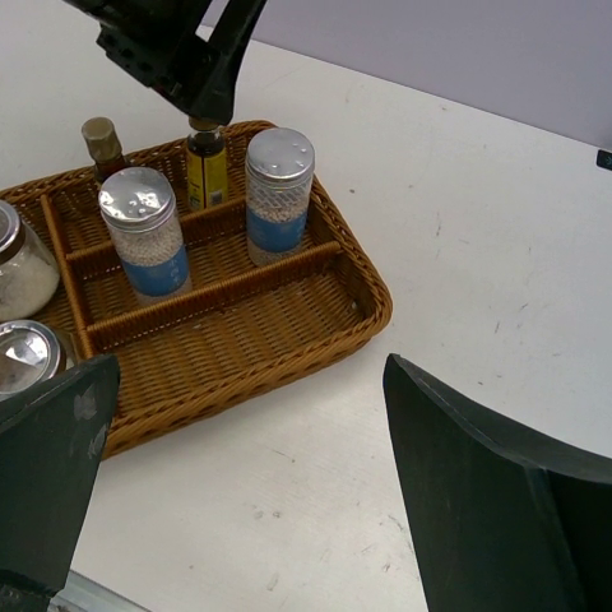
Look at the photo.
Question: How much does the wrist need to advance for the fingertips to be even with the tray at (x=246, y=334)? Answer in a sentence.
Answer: The forward offset of the tray at (x=246, y=334) from the gripper's fingertips along the gripper's axis is 21.7 cm.

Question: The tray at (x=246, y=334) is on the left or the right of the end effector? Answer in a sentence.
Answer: Relative to my fingers, the tray at (x=246, y=334) is on my left.

